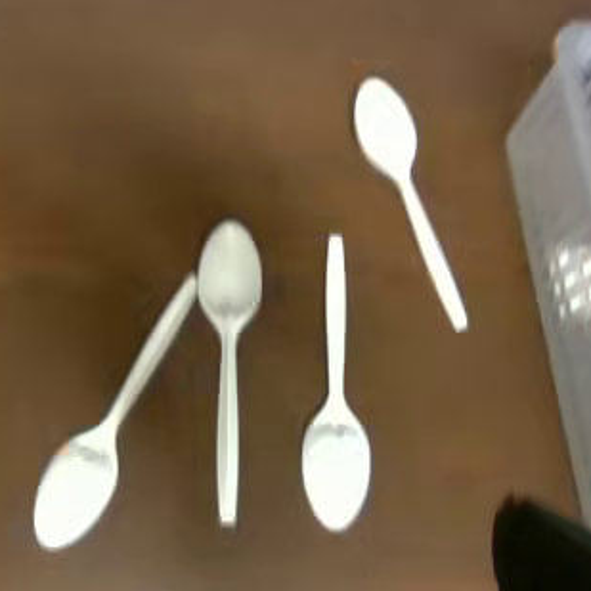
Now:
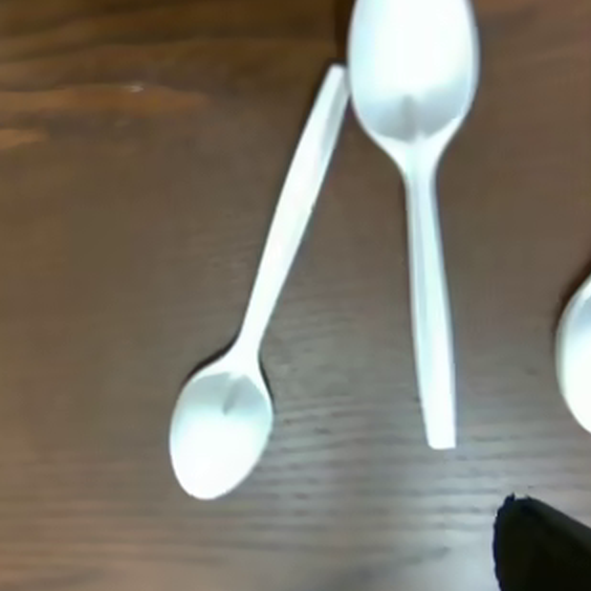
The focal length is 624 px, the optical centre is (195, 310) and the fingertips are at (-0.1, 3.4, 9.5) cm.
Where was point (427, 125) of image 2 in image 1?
[234, 310]
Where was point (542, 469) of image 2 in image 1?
[290, 549]
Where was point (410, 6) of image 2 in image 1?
[232, 251]
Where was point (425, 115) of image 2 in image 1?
[234, 305]
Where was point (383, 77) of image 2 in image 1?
[215, 282]
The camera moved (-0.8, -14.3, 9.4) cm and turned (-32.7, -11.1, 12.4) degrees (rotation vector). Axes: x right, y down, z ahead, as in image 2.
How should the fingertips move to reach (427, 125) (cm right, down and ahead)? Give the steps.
In image 1: (234, 310)
Lens distortion: small
With the camera's turn undone = (234, 310) rotated by (32.7, 11.1, -12.4) degrees = (335, -123)
Shift in y = -123 − 125 = -248 px
Pixels from centre = -123 − 310 = -433 px
Depth = (focal length × move down − pixels from centre × move ahead) ÷ shift = (624 × (-14.3) − (-433) × 9.4) ÷ (-248) = (-8923.2 − (-4070.2)) ÷ (-248) = -4853 ÷ (-248) = 19.6 cm
Right of the camera = (x − centre x) × depth ÷ focal length = (427 − 195) × 19.6 ÷ 624 = 7.3 cm
Down from the camera = (y − centre y) × depth ÷ focal length = (125 − 310) × 19.6 ÷ 624 = -5.8 cm
Offset = (right, down, depth) − fingertips = (7.3, -5.8, 19.6) − (-0.1, 3.4, 9.5) = (7.4, -9.2, 10.1) cm
Between the fingers? no
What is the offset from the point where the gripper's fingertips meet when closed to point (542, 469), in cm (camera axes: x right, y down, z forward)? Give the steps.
In image 1: (290, 549)
Lens distortion: small
With the camera's turn undone = (290, 549) rotated by (32.7, 11.1, -12.4) degrees = (426, 144)
Shift in y = 144 − 469 = -325 px
Pixels from centre = 144 − 310 = -166 px
Depth = (focal length × move down − pixels from centre × move ahead) ÷ shift = (624 × (-14.3) − (-166) × 9.4) ÷ (-325) = (-8923.2 − (-1560.4)) ÷ (-325) = -7362.8 ÷ (-325) = 22.7 cm
Right of the camera = (x − centre x) × depth ÷ focal length = (542 − 195) × 22.7 ÷ 624 = 12.6 cm
Down from the camera = (y − centre y) × depth ÷ focal length = (469 − 310) × 22.7 ÷ 624 = 5.8 cm
Offset = (right, down, depth) − fingertips = (12.6, 5.8, 22.7) − (-0.1, 3.4, 9.5) = (12.7, 2.4, 13.2) cm
Between the fingers? no
